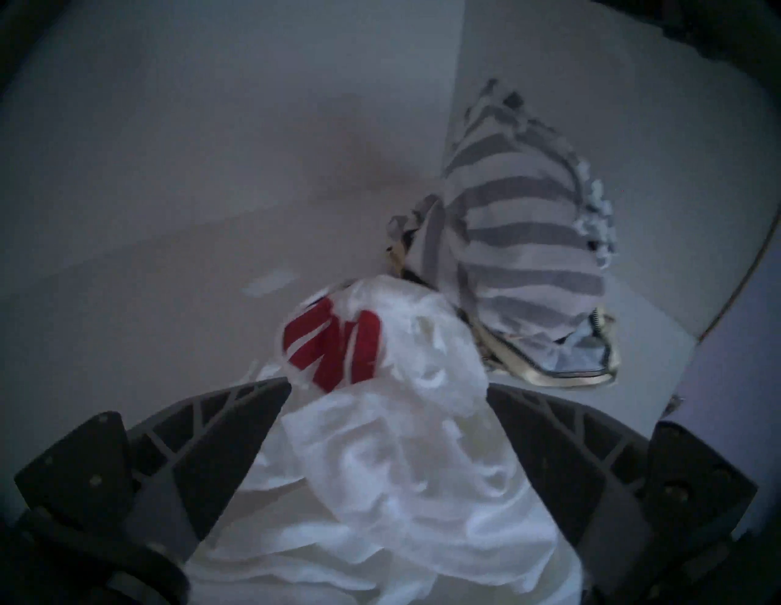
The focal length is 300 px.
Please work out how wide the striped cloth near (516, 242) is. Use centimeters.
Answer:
roughly 13.6 cm
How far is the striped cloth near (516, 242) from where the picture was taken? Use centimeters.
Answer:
roughly 17.9 cm
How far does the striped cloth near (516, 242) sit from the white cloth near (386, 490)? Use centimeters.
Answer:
roughly 15.8 cm
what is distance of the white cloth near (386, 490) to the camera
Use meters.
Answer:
roughly 0.141 m
